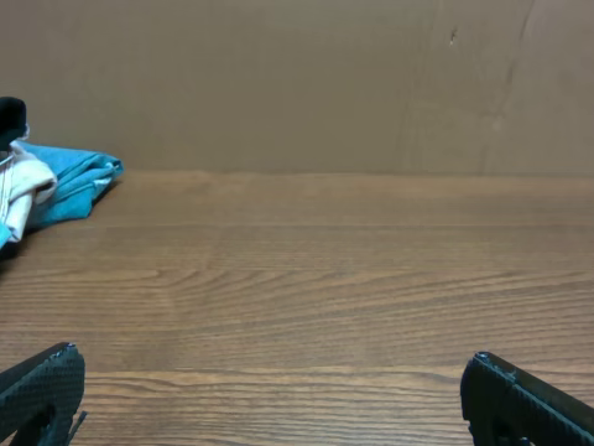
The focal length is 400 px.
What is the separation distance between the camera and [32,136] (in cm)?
56.2

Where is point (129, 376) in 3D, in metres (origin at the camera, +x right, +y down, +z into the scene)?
(-0.121, 0.110, 0.283)

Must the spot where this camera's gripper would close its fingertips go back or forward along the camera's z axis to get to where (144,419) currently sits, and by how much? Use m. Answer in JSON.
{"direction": "forward", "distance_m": 0.161}

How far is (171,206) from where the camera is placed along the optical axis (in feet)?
1.66

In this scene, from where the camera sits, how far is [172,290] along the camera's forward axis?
1.201 feet

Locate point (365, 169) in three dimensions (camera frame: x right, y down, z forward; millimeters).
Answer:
(107, -84, 636)

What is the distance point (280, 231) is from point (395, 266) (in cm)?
13.6

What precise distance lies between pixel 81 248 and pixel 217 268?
15.1 cm

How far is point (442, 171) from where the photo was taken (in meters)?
0.65

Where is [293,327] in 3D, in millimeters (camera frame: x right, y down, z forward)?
(-3, 88, 338)

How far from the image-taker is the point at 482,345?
1.104 ft

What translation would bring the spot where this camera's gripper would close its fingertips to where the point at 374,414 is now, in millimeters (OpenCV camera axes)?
(58, 96, 179)

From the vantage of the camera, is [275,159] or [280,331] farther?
[275,159]

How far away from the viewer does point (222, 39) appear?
527 millimetres

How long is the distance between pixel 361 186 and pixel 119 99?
1.200ft

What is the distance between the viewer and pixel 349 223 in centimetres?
49.6

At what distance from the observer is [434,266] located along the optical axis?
42.9 centimetres

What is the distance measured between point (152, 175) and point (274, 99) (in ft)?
0.69

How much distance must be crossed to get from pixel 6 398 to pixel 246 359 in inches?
9.84

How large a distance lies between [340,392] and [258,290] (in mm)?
126

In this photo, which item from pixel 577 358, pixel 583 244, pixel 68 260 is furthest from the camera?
pixel 583 244

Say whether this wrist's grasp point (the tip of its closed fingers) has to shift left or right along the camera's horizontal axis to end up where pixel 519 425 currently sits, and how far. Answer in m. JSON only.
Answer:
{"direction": "right", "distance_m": 0.048}

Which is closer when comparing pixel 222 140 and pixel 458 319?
pixel 458 319

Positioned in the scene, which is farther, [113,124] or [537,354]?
[113,124]

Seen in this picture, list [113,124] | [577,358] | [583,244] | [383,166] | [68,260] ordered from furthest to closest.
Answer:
[383,166] > [113,124] > [583,244] > [68,260] > [577,358]

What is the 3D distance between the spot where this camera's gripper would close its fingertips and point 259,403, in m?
0.20

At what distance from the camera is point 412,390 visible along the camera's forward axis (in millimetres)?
292
